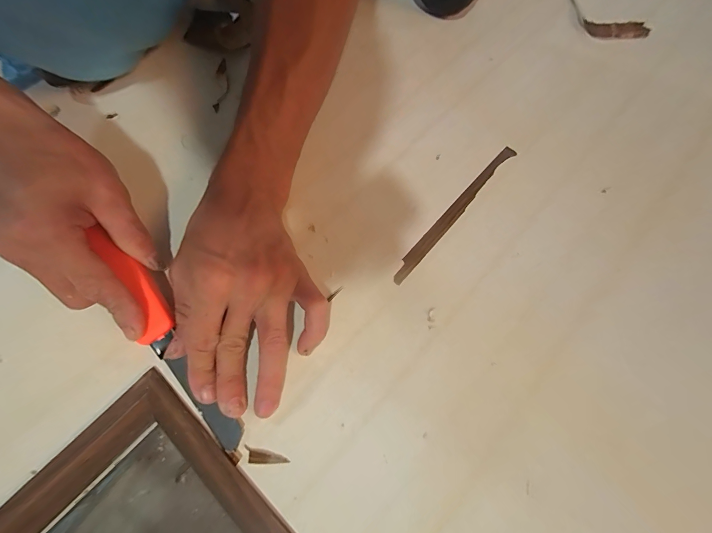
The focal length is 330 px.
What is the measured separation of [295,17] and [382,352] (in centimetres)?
23.5

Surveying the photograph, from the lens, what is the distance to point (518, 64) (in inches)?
13.60

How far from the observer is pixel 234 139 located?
235mm

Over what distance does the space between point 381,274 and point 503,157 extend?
0.161m

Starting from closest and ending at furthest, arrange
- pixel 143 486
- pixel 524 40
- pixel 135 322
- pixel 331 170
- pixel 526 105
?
pixel 135 322 < pixel 331 170 < pixel 526 105 < pixel 524 40 < pixel 143 486

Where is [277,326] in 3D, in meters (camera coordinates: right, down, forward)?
(-0.050, 0.039, 0.215)

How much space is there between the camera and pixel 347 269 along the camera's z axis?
26.0 cm

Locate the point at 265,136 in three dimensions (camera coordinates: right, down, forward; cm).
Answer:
(-6.3, -9.1, 23.4)

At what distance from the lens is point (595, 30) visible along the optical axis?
1.189ft

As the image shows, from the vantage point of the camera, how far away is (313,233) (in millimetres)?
272

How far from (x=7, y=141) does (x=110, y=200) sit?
61 millimetres

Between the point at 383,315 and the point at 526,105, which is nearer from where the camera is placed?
the point at 383,315

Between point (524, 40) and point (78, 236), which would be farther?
point (524, 40)

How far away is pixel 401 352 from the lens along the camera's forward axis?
0.235 metres

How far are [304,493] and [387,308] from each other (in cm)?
12.8

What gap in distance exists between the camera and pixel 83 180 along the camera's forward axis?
208 mm

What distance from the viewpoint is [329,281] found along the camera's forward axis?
0.840 ft

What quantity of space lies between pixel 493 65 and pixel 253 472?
41.9 centimetres

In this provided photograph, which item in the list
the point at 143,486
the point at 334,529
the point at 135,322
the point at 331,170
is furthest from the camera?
the point at 143,486

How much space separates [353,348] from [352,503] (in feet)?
0.299

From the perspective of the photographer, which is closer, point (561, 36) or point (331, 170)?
point (331, 170)

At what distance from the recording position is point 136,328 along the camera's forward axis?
0.711ft

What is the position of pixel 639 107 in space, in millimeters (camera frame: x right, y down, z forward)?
(271, -152, 319)
